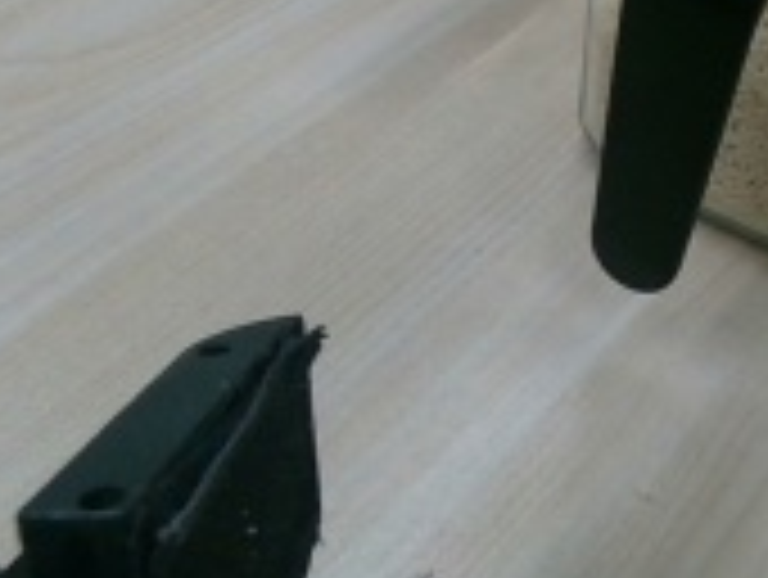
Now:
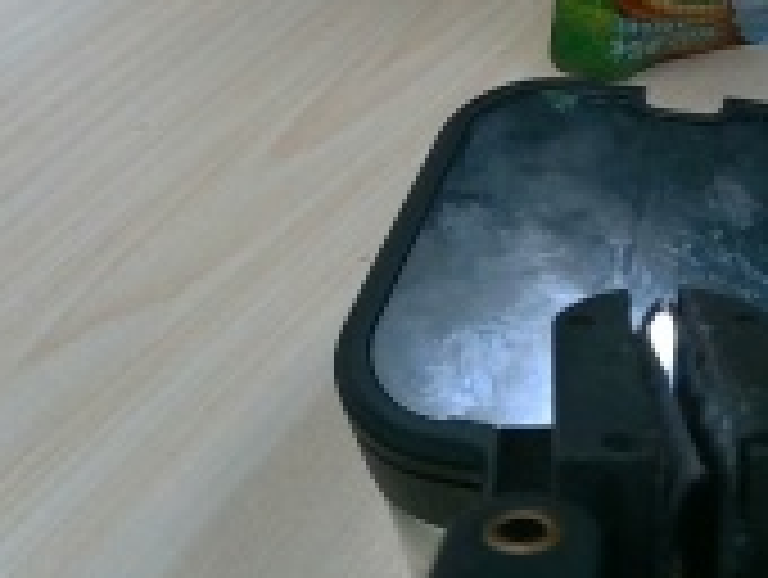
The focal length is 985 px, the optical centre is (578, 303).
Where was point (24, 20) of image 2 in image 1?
out of view
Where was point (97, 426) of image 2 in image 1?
out of view
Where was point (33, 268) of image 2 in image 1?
out of view
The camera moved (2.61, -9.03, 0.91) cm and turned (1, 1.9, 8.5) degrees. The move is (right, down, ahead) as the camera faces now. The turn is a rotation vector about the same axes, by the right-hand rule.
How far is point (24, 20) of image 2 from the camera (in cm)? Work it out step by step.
In image 1: out of view, so can't triangulate
Depth by eye ~ 32.5 cm
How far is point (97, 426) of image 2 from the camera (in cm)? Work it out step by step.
In image 1: out of view, so can't triangulate
Depth by eye ~ 22.3 cm
